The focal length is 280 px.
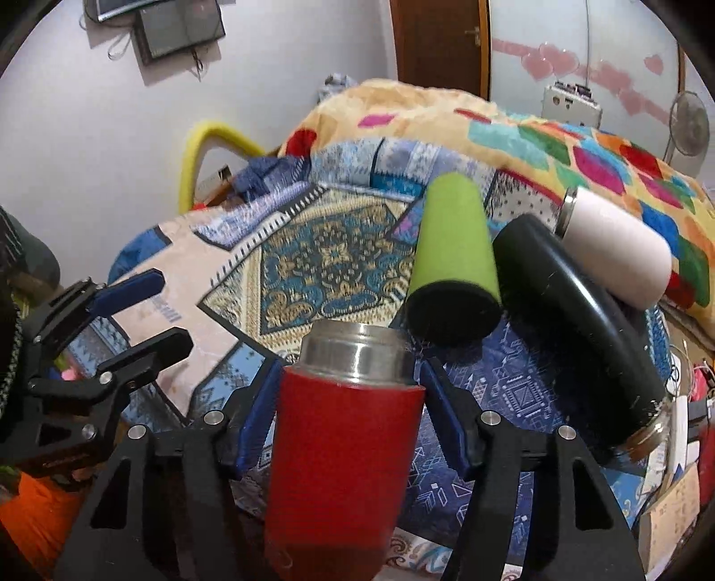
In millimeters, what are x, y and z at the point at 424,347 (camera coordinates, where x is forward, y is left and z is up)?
(194, -54, -37)

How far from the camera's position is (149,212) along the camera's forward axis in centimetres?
92.4

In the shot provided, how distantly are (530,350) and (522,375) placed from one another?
24 millimetres

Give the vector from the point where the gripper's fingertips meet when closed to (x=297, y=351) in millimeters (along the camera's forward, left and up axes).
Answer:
(77, 40, -5)

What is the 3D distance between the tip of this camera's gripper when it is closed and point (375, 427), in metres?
0.049

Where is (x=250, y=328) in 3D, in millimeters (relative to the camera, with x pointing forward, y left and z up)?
(226, 84, -28)

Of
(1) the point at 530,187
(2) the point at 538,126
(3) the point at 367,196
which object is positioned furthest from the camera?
(2) the point at 538,126

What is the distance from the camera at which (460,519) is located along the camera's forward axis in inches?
4.40

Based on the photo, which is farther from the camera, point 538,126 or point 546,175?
point 538,126

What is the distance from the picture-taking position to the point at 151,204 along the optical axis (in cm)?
92.1

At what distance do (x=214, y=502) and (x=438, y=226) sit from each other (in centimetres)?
20.7

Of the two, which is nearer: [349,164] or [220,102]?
[349,164]

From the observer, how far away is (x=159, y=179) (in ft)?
2.977

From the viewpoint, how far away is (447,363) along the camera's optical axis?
0.602 feet

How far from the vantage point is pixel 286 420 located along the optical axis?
0.293 feet

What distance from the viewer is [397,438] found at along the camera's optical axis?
0.084 m

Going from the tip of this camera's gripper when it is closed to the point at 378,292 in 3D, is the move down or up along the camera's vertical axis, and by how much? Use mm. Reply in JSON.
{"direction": "up", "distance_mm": 40}

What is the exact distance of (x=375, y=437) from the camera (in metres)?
0.080

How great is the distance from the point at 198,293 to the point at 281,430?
0.226 meters

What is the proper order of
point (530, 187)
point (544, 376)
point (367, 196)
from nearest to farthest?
point (544, 376), point (367, 196), point (530, 187)

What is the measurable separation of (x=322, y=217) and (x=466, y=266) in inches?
8.33

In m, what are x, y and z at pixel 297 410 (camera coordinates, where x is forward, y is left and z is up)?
(0.087, 0.018, -0.039)

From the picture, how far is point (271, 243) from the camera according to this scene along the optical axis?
0.302m

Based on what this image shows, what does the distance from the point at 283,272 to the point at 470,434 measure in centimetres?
23.3

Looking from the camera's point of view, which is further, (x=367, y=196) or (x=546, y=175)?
(x=546, y=175)

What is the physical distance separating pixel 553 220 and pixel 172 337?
54.5cm

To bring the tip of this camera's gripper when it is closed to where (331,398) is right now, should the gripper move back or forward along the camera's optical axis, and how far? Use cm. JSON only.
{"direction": "back", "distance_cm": 4.6}
